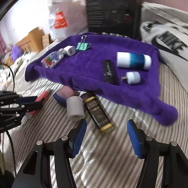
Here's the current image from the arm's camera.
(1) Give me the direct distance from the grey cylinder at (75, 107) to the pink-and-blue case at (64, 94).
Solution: The distance is about 41 millimeters.
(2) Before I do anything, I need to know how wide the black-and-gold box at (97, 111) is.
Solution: Around 23 millimeters, I'd say.
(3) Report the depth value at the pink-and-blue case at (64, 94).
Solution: Maybe 147 millimeters.
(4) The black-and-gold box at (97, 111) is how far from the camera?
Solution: Depth: 138 millimeters.
